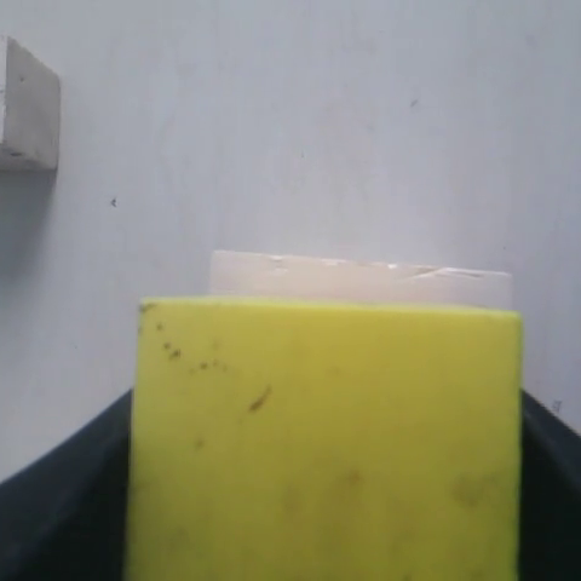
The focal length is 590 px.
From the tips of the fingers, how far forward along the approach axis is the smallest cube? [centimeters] Around 11.3 centimeters.
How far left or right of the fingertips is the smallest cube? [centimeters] 11.4 centimeters left.
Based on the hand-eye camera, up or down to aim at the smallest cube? Up.
